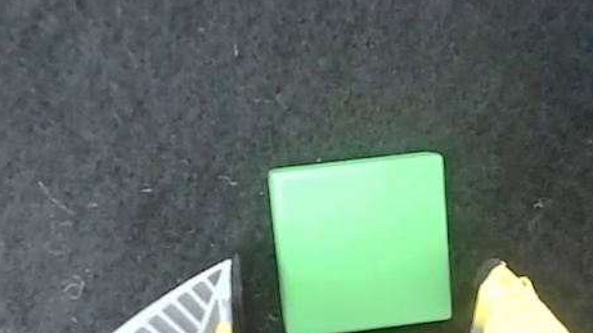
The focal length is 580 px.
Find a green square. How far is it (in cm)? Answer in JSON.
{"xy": [356, 238], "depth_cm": 12.6}
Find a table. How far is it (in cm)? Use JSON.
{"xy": [64, 84], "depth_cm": 12.9}
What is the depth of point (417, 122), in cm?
13.5
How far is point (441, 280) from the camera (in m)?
0.13
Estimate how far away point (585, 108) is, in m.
0.14
